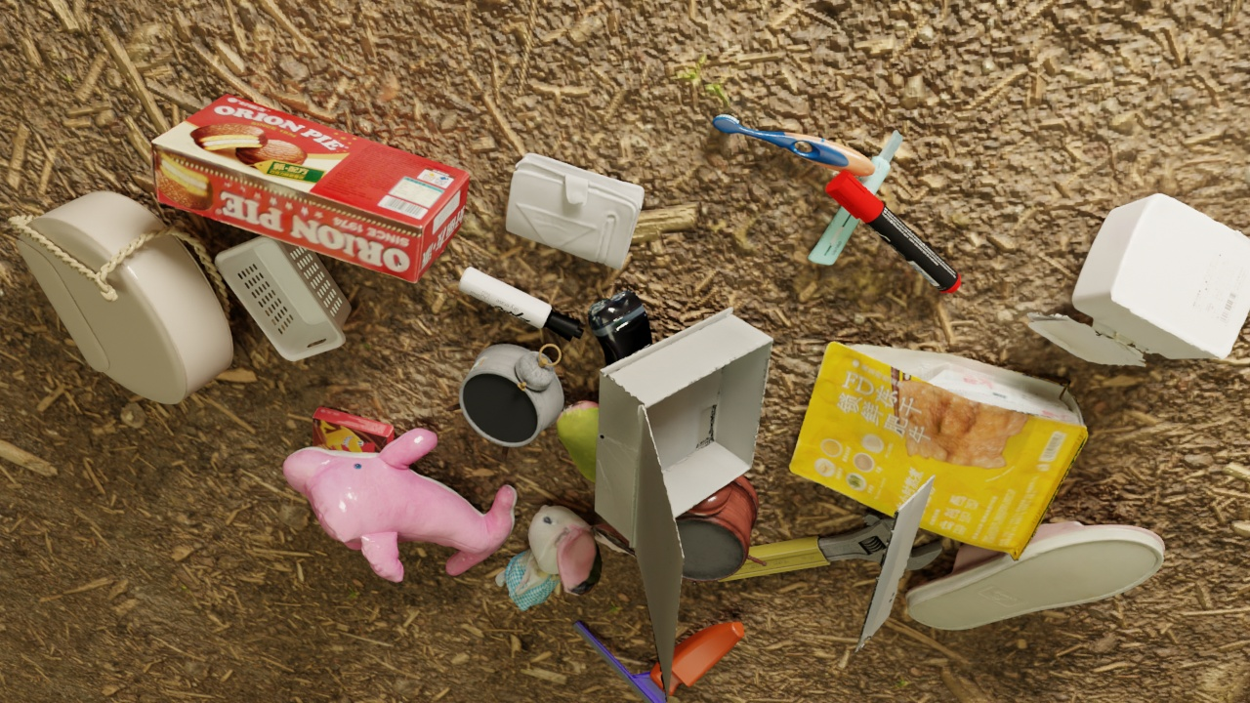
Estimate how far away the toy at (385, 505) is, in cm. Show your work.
Opposite edges: (301, 449), (472, 567)
Actual size across the view ≈ 22.7 cm
Apparent size = √((472 − 301)² + (567 − 449)²) = 208 px
Focal length ≈ 900 px
Distance from the camera = focal length × actual size ÷ apparent size = 900 × 22.7 ÷ 208 = 98.2 cm
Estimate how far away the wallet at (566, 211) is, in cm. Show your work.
Opposite edges: (509, 190), (635, 228)
Actual size across the view ≈ 11.5 cm
Apparent size = √((635 − 509)² + (228 − 190)²) = 132 px
Distance from the camera = focal length × actual size ÷ apparent size = 900 × 11.5 ÷ 132 = 78.4 cm
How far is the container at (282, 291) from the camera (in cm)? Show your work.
Opposite edges: (250, 240), (332, 350)
Actual size across the view ≈ 13.6 cm
Apparent size = √((332 − 250)² + (350 − 240)²) = 137 px
Distance from the camera = focal length × actual size ÷ apparent size = 900 × 13.6 ÷ 137 = 89.3 cm
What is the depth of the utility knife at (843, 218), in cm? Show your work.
Opposite edges: (899, 132), (818, 264)
Actual size across the view ≈ 12.7 cm
Apparent size = √((899 − 818)² + (264 − 132)²) = 155 px
Distance from the camera = focal length × actual size ÷ apparent size = 900 × 12.7 ÷ 155 = 73.7 cm
